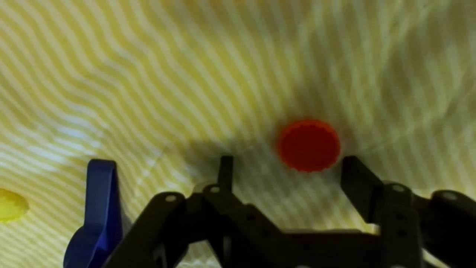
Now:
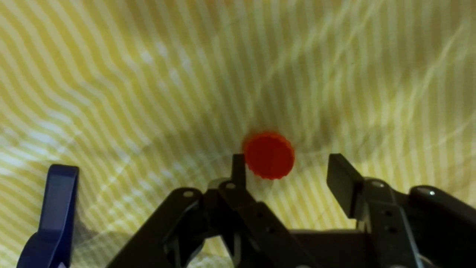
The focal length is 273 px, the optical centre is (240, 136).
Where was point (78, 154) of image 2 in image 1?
[111, 148]
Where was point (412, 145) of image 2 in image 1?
out of view
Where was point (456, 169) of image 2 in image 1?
out of view
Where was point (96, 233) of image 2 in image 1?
hidden
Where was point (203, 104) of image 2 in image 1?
[230, 82]
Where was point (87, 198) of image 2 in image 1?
[127, 192]
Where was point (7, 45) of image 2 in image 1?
[19, 38]
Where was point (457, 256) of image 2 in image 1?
on the gripper
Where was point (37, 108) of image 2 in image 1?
[61, 103]
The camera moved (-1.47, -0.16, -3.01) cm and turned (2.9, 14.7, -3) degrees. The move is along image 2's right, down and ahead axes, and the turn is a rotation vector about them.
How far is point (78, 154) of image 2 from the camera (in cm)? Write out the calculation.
Same point in image 1: (111, 148)
Lens distortion: small
Without the rotation = (111, 148) rotated by (-2.9, -14.7, 3) degrees = (9, 155)
Parallax in x = 9 - 78 = -69 px
Pixels from centre = 9 - 240 = -231 px
Depth = (focal length · move right - pixels from centre · move ahead) / parallax = (273 · (-1.47) - (-231) · (-3.01)) / (-69) = (-401.31 - 695.31) / (-69) = -1096.62 / (-69) = 15.9 cm
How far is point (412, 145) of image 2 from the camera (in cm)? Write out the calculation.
Same point in image 1: out of view, so can't triangulate
Depth ≈ 17.8 cm
